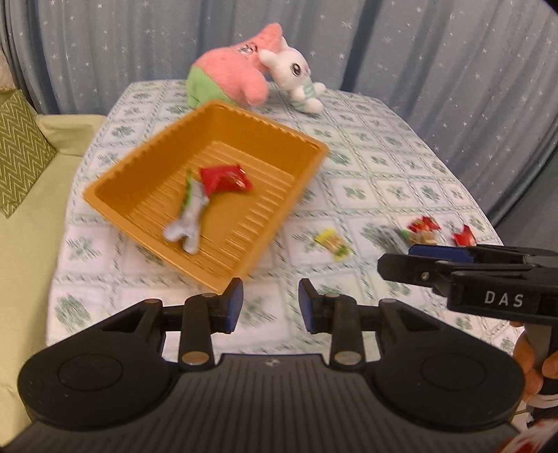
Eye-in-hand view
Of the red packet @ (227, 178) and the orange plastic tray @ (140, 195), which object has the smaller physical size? the red packet
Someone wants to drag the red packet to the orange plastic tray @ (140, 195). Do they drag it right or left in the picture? left
